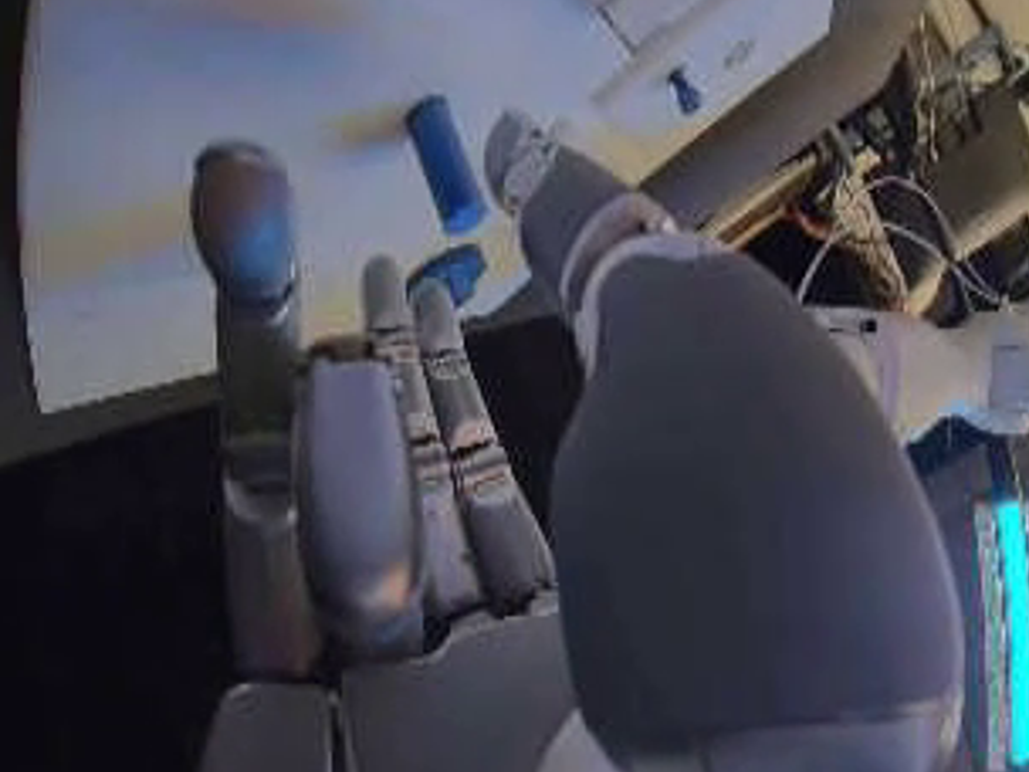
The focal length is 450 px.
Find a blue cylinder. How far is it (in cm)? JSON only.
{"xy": [441, 157], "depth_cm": 14.3}
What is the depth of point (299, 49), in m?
0.109
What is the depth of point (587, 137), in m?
0.255
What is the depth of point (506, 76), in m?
0.176
